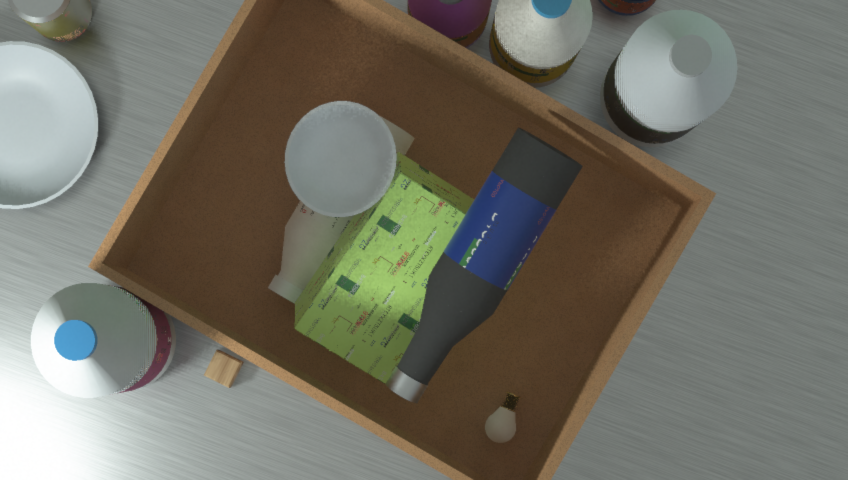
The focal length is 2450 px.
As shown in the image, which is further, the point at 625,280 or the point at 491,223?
the point at 625,280

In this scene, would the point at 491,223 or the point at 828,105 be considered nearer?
the point at 491,223

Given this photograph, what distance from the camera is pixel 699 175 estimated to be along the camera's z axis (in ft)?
6.920

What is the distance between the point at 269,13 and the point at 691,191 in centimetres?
39.4

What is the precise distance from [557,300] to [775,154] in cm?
22.6

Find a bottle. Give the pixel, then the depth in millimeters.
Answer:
(668, 78), 1833 millimeters

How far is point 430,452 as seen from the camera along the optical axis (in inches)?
77.57

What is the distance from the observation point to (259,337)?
210.0 cm

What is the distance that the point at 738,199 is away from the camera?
2109mm

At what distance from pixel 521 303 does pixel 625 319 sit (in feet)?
0.441

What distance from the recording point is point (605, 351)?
2008mm

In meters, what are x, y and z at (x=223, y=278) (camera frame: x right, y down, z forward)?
(-0.172, 0.033, 2.101)

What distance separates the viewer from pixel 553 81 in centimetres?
209.7

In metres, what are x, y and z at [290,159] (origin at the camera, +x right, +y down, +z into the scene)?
(-0.109, -0.066, 2.001)

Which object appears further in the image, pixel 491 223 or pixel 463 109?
pixel 463 109

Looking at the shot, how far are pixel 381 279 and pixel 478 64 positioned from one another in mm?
194

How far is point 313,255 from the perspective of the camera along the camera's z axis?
205.0 cm

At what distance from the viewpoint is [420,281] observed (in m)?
1.992
